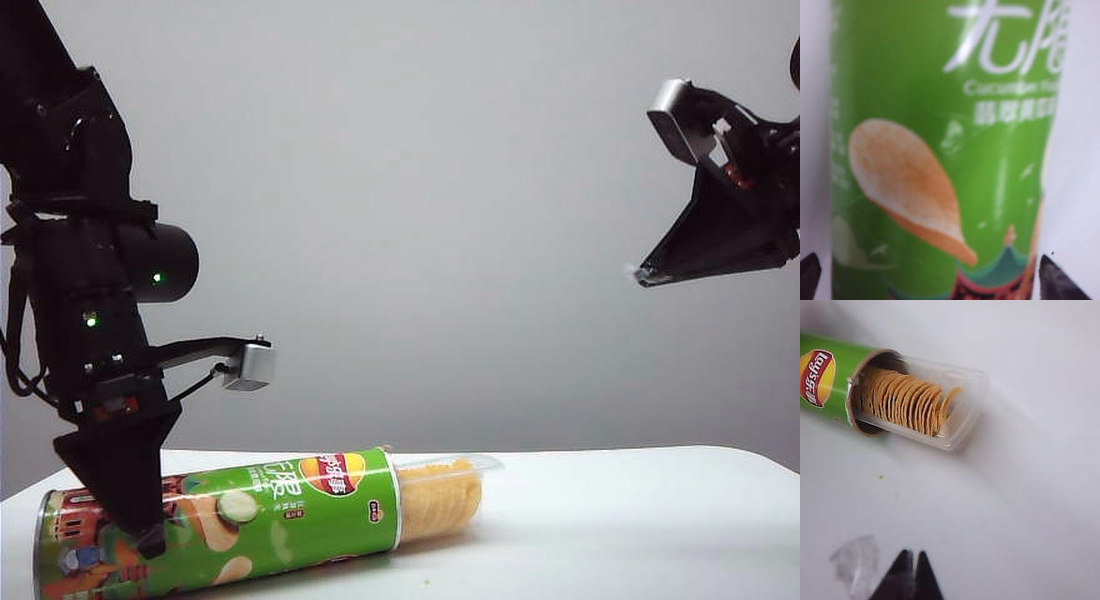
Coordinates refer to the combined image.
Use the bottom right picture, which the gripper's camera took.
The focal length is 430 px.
How big is the gap between the gripper tips and the stacked chips seen at 904,399? Use a full sentence. Answer: The stacked chips seen at 904,399 sits 20.3 centimeters from the gripper's fingertips.
